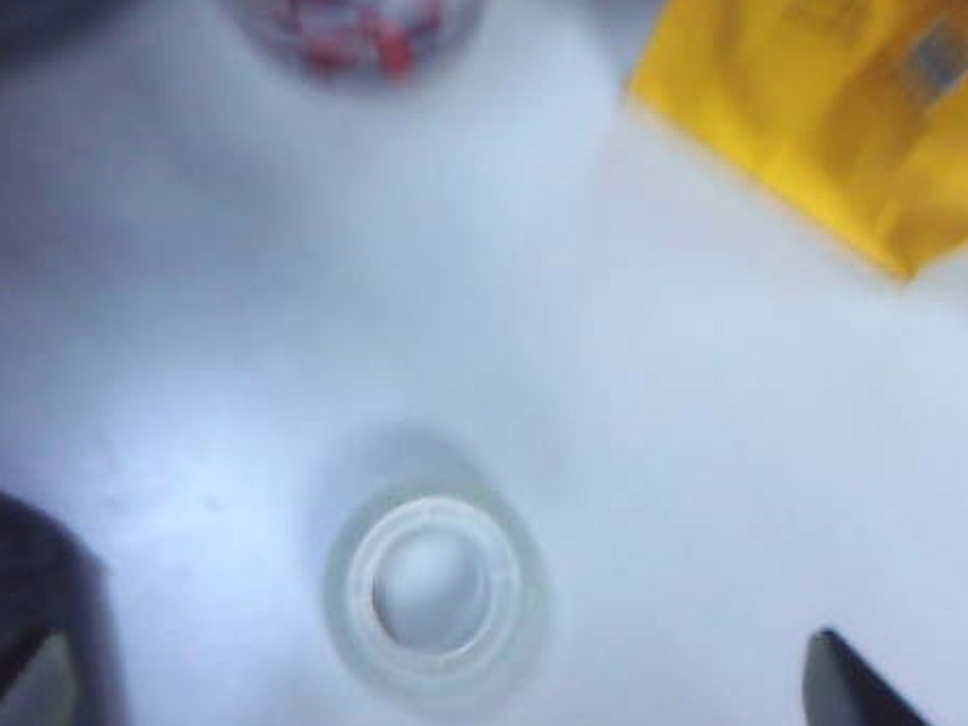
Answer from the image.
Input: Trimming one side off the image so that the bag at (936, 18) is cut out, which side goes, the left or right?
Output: right
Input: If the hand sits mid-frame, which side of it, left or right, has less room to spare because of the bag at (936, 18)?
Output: right
